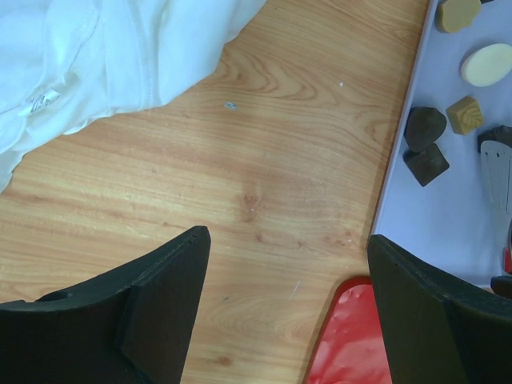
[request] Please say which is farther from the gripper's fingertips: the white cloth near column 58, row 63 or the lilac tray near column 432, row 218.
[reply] The lilac tray.
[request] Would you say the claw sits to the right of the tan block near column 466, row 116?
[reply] Nope.
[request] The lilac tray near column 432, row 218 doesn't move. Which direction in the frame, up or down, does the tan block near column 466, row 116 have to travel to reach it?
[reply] Down.
